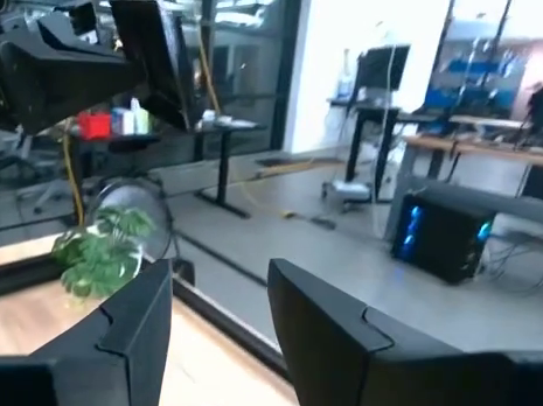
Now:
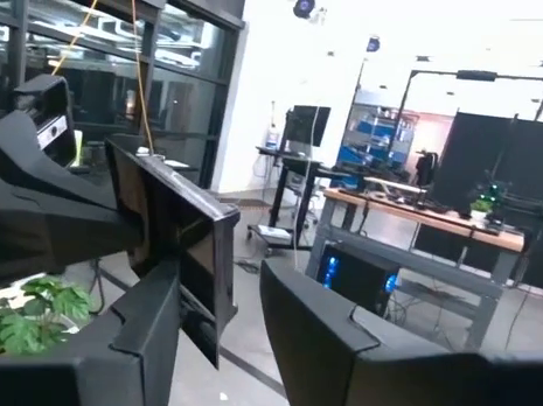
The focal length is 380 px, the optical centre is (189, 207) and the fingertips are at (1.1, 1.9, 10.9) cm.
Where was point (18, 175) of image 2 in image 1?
[60, 46]
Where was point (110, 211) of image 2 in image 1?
[119, 59]
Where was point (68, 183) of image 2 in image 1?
[91, 49]
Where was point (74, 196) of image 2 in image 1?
[95, 53]
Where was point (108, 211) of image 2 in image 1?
[118, 59]
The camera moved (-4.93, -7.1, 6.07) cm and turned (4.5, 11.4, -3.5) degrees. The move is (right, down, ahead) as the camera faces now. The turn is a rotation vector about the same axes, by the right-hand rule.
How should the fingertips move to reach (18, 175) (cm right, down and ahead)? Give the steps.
Match in image 1: (60, 46)
Lens distortion: small
With the camera's turn undone = (60, 46) rotated by (-4.5, -11.4, 3.5) degrees = (-16, 57)
Parallax in y = 57 - 175 = -118 px
Pixels from centre = 57 - 207 = -150 px
Depth = (focal length · move down - pixels from centre · move ahead) / parallax = (380 · (-7.1) - (-150) · 6.07) / (-118) = (-2698 - (-910.5)) / (-118) = -1787.5 / (-118) = 15.1 cm
Right of the camera = (x - centre x) · depth / focal length = (18 - 189) · 15.1 / 380 = -6.8 cm
Down from the camera = (y - centre y) · depth / focal length = (175 - 207) · 15.1 / 380 = -1.3 cm
Offset = (right, down, depth) - fingertips = (-6.8, -1.3, 15.1) - (1.1, 1.9, 10.9) = (-7.9, -3.2, 4.2) cm
Between the fingers? no
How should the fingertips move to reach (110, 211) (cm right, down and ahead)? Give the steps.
Match in image 1: (119, 59)
Lens distortion: small
With the camera's turn undone = (119, 59) rotated by (-4.5, -11.4, 3.5) degrees = (49, 79)
Parallax in y = 79 - 211 = -132 px
Pixels from centre = 79 - 207 = -128 px
Depth = (focal length · move down - pixels from centre · move ahead) / parallax = (380 · (-7.1) - (-128) · 6.07) / (-132) = (-2698 - (-776.96)) / (-132) = -1921.04 / (-132) = 14.6 cm
Right of the camera = (x - centre x) · depth / focal length = (110 - 189) · 14.6 / 380 = -3.0 cm
Down from the camera = (y - centre y) · depth / focal length = (211 - 207) · 14.6 / 380 = 0.2 cm
Offset = (right, down, depth) - fingertips = (-3.0, 0.2, 14.6) - (1.1, 1.9, 10.9) = (-4.1, -1.7, 3.7) cm
Between the fingers? no
